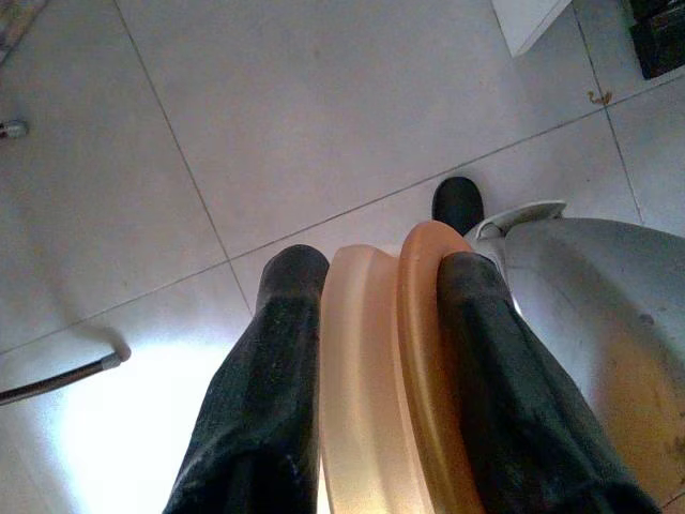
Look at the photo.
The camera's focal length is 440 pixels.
the spot at pixel (325, 431) range from camera	7.8 centimeters
the spot at pixel (619, 160) range from camera	55.7 centimeters
the spot at pixel (229, 26) range from camera	59.8 centimeters
the spot at pixel (349, 147) range from camera	59.0 centimeters
the spot at pixel (341, 151) range from camera	59.3 centimeters
the spot at pixel (361, 178) range from camera	59.3 centimeters
distance camera to the spot at pixel (397, 180)	58.3 centimeters
distance from the spot at pixel (325, 431) to the spot at pixel (341, 151)	54.4 centimeters
